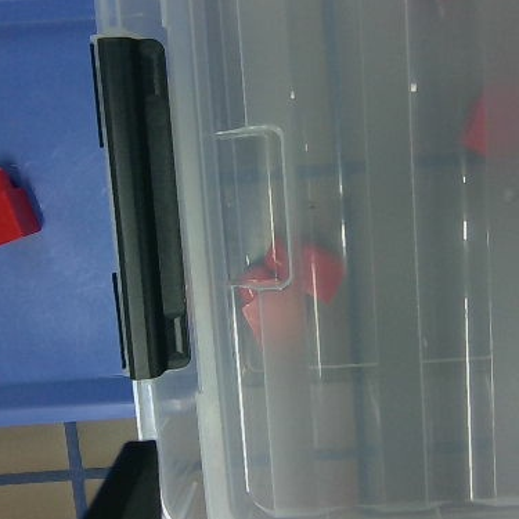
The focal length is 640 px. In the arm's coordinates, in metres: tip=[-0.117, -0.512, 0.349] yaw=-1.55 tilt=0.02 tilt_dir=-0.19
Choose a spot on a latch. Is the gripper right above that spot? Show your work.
Latch: at (139, 205)
Spot straight below the gripper: (318, 254)
Gap right in the picture ≈ -0.093 m
Gap up in the picture ≈ 0.053 m
Picture right, in the arm's axes = (cos(yaw), sin(yaw)) = (cos(-1.55), sin(-1.55)) = (0.021, -1.000)
Picture up, in the arm's axes = (-sin(yaw), cos(yaw)) = (1.000, 0.021)
Move = gap right × picture right + gap up × picture up = -0.093 × (0.021, -1.000) + 0.053 × (1.000, 0.021) = (0.051, 0.094) m
Target = tip + move = (-0.117, -0.512) + (0.051, 0.094) = (-0.066, -0.418) m
Length of the move = √(0.051² + 0.094²) = 0.107 m
Lined up (within 0.02 m)? 0.107 ≥ 0.02, so no
